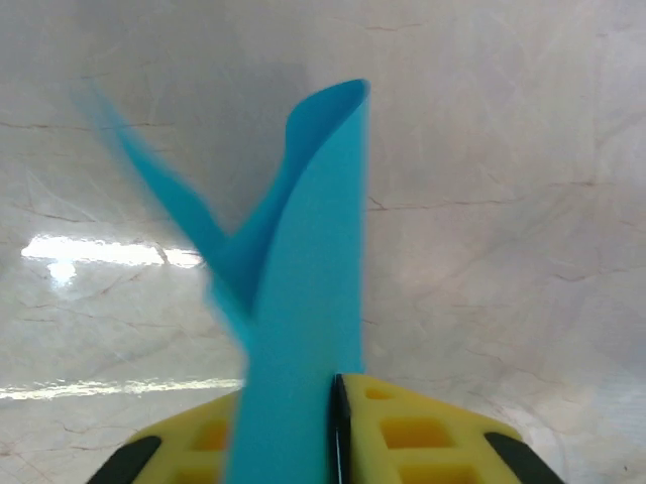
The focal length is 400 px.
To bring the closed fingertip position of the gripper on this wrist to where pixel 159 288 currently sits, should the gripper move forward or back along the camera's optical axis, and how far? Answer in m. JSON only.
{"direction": "forward", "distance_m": 0.027}

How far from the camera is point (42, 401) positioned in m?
0.125

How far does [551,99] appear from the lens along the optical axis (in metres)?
0.135

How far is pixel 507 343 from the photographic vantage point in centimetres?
19.8

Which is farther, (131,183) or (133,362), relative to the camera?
(133,362)

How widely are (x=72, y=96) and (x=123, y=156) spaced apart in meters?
0.017

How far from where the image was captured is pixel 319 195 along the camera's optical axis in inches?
4.56

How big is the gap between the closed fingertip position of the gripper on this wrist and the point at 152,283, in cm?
6.1

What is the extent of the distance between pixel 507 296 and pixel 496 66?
0.338 feet

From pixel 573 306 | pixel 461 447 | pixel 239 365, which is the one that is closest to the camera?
pixel 461 447

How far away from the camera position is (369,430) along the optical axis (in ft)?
0.207

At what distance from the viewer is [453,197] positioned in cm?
14.1

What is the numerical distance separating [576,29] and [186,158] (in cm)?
12.8

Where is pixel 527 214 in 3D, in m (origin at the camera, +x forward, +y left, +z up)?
(0.158, -0.084, 0.012)

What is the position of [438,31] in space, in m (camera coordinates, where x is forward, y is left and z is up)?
(0.110, -0.034, 0.060)

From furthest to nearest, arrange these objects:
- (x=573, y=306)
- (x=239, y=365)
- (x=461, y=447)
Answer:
(x=573, y=306)
(x=239, y=365)
(x=461, y=447)

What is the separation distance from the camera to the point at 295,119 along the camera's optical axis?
109mm

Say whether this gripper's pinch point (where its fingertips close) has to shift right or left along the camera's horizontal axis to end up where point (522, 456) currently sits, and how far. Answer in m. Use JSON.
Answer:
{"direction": "right", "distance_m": 0.028}

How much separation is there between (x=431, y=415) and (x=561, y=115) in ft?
0.405

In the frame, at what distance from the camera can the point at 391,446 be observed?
6.7 centimetres

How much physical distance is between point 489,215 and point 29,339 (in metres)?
0.158

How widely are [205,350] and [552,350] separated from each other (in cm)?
18.8

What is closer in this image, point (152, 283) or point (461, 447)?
point (461, 447)

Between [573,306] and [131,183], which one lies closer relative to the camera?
[131,183]

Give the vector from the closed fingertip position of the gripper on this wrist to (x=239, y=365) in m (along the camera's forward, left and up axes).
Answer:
(0.053, 0.029, -0.010)

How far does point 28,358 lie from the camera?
0.116 meters

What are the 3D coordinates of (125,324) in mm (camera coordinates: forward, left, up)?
(122, 59, -25)
